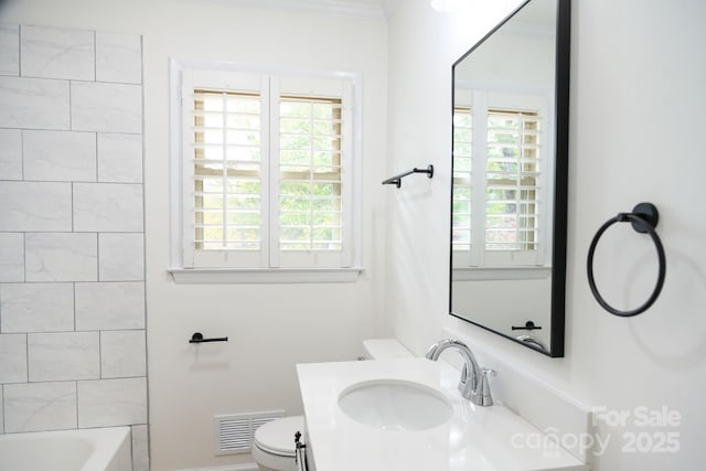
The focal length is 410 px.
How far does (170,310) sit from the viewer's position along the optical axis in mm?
2141

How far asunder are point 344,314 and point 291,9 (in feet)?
5.62

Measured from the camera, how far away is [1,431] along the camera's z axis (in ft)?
6.64

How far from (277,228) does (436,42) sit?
1194 millimetres

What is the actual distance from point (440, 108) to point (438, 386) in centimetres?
103

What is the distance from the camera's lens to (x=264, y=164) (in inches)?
86.1

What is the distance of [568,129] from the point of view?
927mm

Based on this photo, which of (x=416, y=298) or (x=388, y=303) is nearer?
(x=416, y=298)

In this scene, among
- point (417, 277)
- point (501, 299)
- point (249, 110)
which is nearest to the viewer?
point (501, 299)

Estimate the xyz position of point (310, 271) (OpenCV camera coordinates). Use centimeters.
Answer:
(-24, 20, 226)

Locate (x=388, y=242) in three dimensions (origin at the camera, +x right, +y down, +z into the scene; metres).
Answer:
(0.20, 0.04, 2.28)

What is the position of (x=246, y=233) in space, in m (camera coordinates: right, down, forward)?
(-0.57, -0.01, 2.17)

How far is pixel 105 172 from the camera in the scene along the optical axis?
2059 millimetres

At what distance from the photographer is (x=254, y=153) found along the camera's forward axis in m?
2.19

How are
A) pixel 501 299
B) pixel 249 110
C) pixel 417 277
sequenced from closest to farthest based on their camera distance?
pixel 501 299 → pixel 417 277 → pixel 249 110

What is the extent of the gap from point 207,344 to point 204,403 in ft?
1.03

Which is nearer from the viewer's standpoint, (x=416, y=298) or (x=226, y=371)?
(x=416, y=298)

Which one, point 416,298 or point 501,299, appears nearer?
point 501,299

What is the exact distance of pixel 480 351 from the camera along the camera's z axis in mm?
1294

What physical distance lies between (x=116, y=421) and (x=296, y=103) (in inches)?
75.9

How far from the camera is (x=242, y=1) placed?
216 centimetres

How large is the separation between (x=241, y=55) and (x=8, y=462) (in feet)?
7.60

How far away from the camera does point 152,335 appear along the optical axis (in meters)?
2.13
